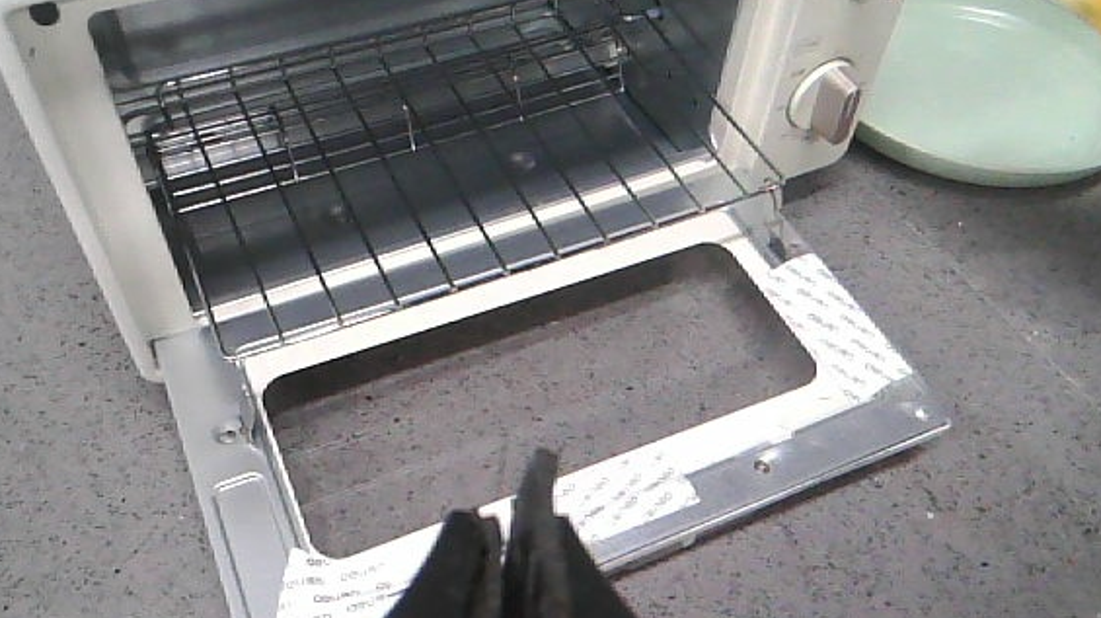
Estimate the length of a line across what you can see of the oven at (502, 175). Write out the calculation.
Physical span ≈ 35.6 cm
Endpoints: (117, 326), (894, 22)
Apparent span = √((894 - 117)² + (326 - 22)²) = 834 px
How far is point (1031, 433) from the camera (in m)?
0.43
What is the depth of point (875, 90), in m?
0.57
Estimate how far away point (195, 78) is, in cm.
50.7
